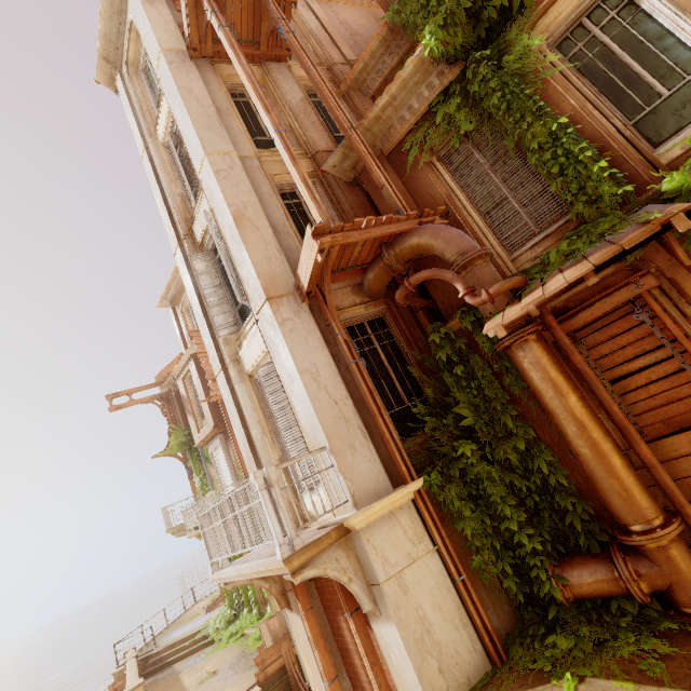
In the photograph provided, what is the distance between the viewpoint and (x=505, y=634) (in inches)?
193

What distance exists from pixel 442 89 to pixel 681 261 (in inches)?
196

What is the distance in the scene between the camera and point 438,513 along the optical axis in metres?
5.39

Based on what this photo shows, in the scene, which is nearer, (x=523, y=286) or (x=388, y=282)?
(x=523, y=286)

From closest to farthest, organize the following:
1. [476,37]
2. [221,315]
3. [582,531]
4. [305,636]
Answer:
1. [582,531]
2. [476,37]
3. [305,636]
4. [221,315]

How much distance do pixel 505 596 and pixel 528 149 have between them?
22.6 ft

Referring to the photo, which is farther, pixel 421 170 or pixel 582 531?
pixel 421 170

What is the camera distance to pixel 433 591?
4.80 metres

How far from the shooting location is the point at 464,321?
5.85 meters

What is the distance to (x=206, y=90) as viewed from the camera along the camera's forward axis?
8445mm

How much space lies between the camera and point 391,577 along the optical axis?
186 inches

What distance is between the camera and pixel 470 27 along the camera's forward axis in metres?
5.85

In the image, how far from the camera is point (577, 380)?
541 cm

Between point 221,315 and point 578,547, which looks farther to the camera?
point 221,315

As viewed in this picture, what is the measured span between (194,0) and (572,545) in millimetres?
13118

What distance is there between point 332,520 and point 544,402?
360 cm

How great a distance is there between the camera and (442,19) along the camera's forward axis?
5.79 metres

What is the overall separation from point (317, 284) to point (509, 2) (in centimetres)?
552

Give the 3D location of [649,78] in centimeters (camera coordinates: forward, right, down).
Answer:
(505, 445, -391)

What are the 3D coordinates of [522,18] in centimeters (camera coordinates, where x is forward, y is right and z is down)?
(566, 289, -535)

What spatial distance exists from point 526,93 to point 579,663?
796cm

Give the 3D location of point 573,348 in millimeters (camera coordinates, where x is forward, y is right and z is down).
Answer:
(4785, 3163, 37)

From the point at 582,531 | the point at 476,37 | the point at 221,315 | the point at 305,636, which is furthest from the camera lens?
the point at 221,315
